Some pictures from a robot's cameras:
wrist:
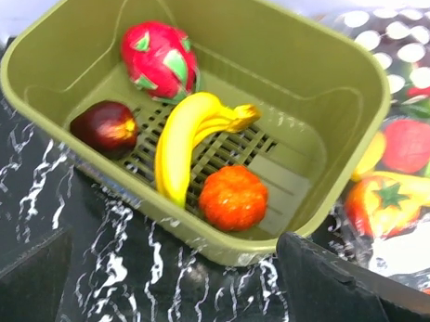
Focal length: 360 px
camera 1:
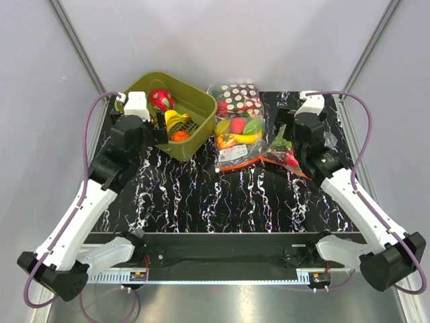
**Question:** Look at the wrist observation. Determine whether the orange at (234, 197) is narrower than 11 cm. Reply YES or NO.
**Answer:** YES

